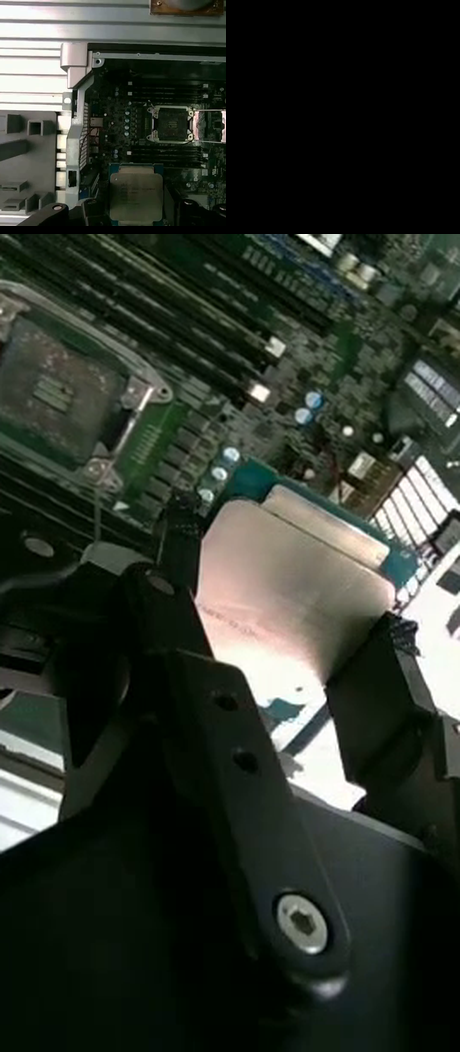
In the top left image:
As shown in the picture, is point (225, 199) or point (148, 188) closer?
point (148, 188)

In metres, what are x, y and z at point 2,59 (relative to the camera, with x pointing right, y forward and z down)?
(-0.242, 0.422, -0.117)

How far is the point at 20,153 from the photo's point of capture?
38.7 centimetres

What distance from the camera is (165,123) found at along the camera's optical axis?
0.369 meters

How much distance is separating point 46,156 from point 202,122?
331mm

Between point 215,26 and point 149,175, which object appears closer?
point 149,175

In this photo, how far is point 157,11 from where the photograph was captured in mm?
394

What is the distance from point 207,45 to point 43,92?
370 millimetres

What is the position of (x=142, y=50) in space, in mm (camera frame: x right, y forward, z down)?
(37, 229, -76)

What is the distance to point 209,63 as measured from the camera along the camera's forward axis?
0.767ft

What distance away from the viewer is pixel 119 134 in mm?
376

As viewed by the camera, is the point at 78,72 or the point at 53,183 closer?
the point at 78,72

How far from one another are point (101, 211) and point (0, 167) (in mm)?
388

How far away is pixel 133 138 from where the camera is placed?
37.4cm

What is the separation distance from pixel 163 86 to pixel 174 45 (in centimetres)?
15.2

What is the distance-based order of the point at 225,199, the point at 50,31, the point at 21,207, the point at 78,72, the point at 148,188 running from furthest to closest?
the point at 50,31 → the point at 21,207 → the point at 225,199 → the point at 78,72 → the point at 148,188

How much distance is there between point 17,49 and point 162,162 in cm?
39.3

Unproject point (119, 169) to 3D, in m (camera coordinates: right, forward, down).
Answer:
(0.006, 0.158, 0.048)

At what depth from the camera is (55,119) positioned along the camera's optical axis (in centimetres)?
40.3

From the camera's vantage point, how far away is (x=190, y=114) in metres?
0.363

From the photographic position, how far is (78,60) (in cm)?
23.3

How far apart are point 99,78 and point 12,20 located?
28.2cm

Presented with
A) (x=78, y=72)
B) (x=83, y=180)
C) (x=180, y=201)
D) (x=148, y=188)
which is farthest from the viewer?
(x=83, y=180)
